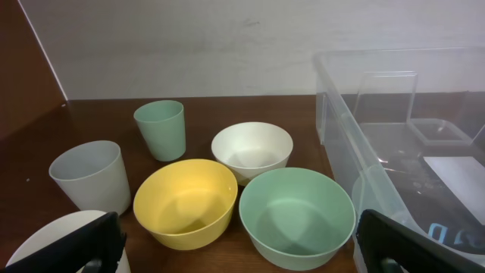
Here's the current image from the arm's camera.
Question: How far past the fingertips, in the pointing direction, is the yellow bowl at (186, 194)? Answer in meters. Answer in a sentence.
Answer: The axial distance from the jaws to the yellow bowl at (186, 194) is 0.179 meters.

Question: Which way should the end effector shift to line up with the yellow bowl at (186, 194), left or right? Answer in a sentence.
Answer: Horizontally, the yellow bowl at (186, 194) is offset from the gripper to the left.

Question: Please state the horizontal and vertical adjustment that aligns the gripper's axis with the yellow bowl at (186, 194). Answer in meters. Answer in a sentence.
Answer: Aligning the claw with the yellow bowl at (186, 194) in the gripper frame takes 0.073 meters to the left and 0.132 meters down.

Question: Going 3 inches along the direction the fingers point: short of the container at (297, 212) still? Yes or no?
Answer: Yes

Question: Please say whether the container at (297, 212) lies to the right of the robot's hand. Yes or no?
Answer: Yes

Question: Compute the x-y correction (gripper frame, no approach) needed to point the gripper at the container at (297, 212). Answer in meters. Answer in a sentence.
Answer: The in-plane displacement from the gripper axis to the container at (297, 212) amounts to 0.067 meters to the right and 0.147 meters down.

